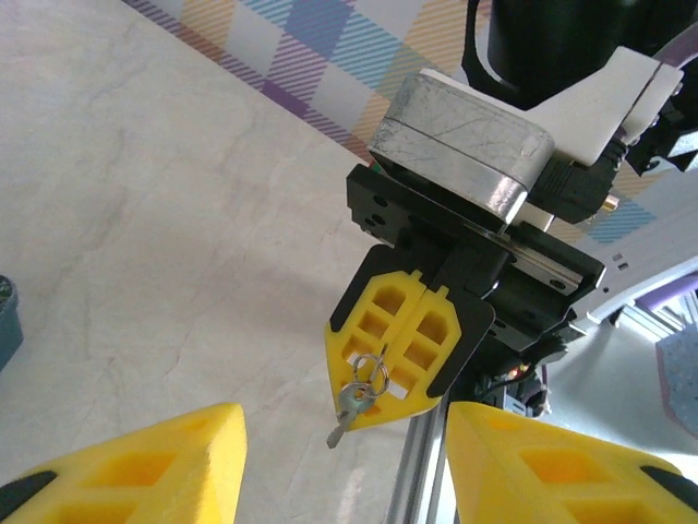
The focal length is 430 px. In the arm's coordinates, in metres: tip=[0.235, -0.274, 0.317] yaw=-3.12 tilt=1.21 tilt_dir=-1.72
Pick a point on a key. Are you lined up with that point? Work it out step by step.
Key: at (354, 403)
Where the gripper would land if lowered straight down: below the picture
Gap right in the picture ≈ 0.028 m
Gap up in the picture ≈ 0.029 m
Picture right, in the arm's axes = (cos(yaw), sin(yaw)) = (cos(-3.12), sin(-3.12)) = (-1.000, -0.022)
Picture up, in the arm's axes = (-sin(yaw), cos(yaw)) = (0.022, -1.000)
Move = gap right * picture right + gap up * picture up = 0.028 * (-1.000, -0.022) + 0.029 * (0.022, -1.000) = (-0.027, -0.030) m
New position = tip + move = (0.235, -0.274) + (-0.027, -0.030) = (0.208, -0.304) m
Length of the move = sqrt((-0.027)^2 + (-0.030)^2) = 0.040 m
Lined up (within 0.02 m)? 0.040 >= 0.02, so no
